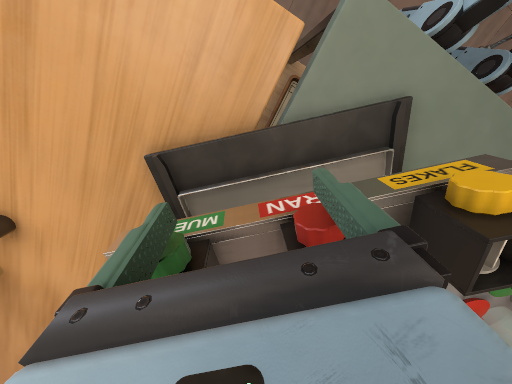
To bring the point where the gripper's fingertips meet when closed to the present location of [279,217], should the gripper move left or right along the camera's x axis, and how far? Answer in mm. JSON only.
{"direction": "right", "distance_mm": 32}

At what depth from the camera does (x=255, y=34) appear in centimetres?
24.5

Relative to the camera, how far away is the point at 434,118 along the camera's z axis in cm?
29.8

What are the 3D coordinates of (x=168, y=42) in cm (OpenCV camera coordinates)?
(-10.8, -18.5, 24.3)

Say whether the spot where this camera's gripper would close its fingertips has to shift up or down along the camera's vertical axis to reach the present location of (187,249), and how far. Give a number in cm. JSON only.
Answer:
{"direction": "down", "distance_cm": 4.2}

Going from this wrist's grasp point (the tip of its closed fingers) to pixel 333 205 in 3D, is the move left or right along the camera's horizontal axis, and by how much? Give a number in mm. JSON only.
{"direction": "right", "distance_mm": 56}

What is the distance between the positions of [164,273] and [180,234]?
0.031 metres

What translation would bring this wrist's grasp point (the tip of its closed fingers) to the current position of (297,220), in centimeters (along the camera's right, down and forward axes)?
(4.2, 1.8, -0.5)

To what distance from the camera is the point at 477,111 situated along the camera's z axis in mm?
298

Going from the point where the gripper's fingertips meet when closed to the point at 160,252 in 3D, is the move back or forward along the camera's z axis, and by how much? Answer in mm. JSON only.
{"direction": "back", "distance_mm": 26}

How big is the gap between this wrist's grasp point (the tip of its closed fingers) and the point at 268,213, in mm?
43

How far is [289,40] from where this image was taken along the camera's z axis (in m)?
0.250

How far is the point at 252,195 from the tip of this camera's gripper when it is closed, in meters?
0.165

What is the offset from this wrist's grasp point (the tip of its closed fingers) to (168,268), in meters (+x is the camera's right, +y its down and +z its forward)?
(-0.052, 0.051, -0.011)

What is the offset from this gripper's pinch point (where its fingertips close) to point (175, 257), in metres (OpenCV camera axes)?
(-0.047, 0.044, -0.010)

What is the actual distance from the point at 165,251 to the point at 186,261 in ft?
0.061

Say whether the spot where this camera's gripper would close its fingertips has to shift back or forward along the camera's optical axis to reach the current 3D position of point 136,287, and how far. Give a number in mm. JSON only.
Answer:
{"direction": "back", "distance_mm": 88}

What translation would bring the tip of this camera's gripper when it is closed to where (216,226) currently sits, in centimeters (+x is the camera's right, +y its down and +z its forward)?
(-2.6, 2.9, 3.1)

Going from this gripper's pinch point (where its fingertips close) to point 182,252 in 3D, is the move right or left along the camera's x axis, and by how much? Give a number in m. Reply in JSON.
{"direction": "left", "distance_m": 0.045}

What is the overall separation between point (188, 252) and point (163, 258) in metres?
0.021
